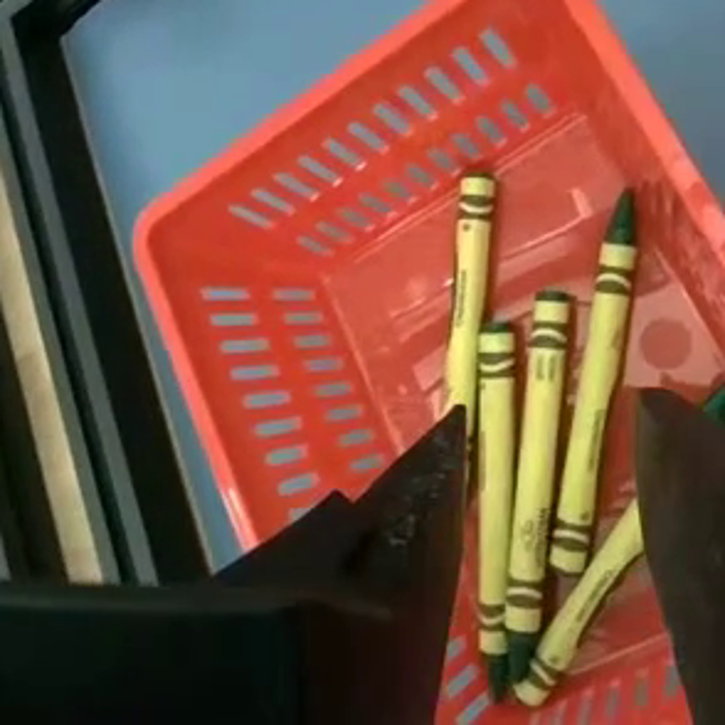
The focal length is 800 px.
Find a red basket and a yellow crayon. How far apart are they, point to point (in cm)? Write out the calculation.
Red basket: pixel (297, 242), depth ≈ 20.8 cm
Yellow crayon: pixel (615, 260), depth ≈ 18.8 cm
Gap in the image plane ≈ 7.9 cm
Depth gap = 20.8 - 18.8 = 2.0 cm
Total distance = √(gap in the image plane² + depth gap²) = √(7.9² + 2.0²) = 8.1 cm
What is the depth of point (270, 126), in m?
0.173
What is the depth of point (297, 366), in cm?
20.2
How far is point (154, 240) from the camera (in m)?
0.183
